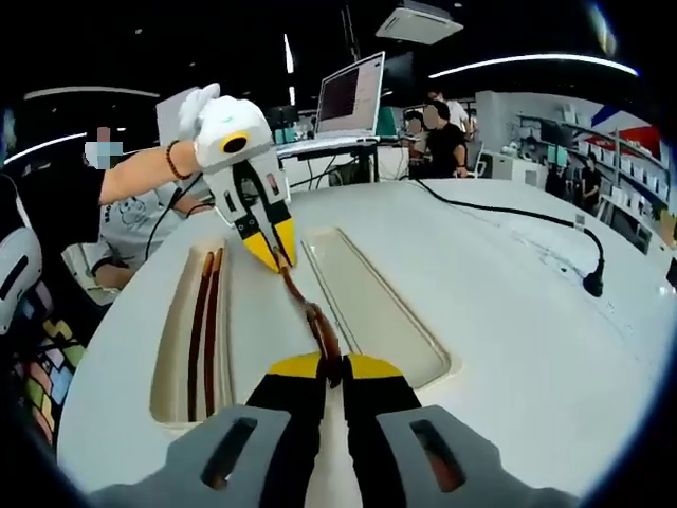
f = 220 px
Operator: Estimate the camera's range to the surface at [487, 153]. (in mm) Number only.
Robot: 2343
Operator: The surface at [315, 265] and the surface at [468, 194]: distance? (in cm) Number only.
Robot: 43.1
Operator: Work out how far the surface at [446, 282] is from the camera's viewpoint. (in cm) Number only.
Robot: 19.1
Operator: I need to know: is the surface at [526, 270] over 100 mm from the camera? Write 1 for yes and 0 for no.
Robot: 1
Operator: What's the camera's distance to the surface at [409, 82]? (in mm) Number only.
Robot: 1279
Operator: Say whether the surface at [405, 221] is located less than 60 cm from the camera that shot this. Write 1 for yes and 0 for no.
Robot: 1
